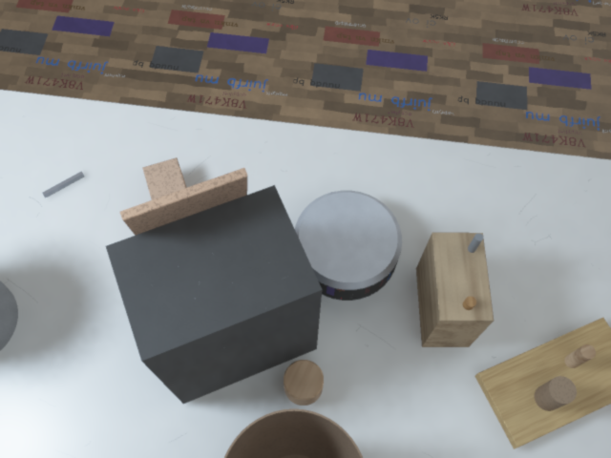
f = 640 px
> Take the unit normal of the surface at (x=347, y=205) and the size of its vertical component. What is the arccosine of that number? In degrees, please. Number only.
0
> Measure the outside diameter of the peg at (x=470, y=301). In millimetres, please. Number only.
8
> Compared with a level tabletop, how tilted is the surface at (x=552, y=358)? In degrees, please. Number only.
0
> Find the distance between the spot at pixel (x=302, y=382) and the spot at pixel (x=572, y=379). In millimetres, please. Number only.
202
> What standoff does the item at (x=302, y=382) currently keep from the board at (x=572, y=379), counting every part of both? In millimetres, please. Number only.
116
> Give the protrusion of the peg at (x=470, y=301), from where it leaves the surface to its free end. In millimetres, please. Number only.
8
